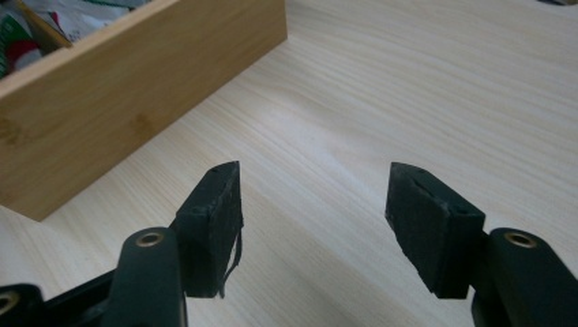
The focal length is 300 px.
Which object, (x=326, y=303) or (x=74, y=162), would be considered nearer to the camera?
(x=326, y=303)

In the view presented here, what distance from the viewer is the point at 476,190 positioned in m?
0.172

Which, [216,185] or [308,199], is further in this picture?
[308,199]

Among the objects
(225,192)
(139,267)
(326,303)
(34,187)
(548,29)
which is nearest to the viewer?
(139,267)

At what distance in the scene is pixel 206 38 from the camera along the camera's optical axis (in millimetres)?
201

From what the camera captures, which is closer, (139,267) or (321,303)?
(139,267)

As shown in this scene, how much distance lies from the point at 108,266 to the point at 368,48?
0.244 metres

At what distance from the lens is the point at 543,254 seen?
5.9cm

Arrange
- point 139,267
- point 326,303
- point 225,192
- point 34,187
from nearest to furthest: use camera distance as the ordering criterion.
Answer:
point 139,267 → point 225,192 → point 326,303 → point 34,187

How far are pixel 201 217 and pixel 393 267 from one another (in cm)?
12.0

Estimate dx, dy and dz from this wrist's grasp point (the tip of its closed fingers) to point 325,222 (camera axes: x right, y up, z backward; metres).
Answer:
(0.012, -0.027, -0.056)

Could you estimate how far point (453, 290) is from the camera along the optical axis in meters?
0.073

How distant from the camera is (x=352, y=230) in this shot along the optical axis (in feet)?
0.539

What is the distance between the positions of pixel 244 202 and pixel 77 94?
0.108 m

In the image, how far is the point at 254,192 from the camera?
182 mm

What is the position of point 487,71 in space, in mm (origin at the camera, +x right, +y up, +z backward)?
(153, 70, -226)

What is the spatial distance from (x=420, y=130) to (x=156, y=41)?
17.6cm

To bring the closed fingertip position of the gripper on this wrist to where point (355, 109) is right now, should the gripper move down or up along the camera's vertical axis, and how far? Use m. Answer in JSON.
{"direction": "up", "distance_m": 0.045}

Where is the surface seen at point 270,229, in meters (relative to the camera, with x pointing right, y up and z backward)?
(-0.010, -0.038, -0.168)

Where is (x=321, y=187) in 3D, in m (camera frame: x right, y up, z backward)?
(0.020, -0.015, -0.181)

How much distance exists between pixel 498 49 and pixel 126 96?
0.918 ft

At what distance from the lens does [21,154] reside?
15.3 cm

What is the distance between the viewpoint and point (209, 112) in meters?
0.221

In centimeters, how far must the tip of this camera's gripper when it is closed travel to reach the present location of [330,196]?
6.8

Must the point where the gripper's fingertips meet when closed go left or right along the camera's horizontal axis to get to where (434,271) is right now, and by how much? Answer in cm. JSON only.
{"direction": "right", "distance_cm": 2.8}

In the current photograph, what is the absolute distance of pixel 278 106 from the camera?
0.722 feet

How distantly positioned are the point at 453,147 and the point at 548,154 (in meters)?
0.056
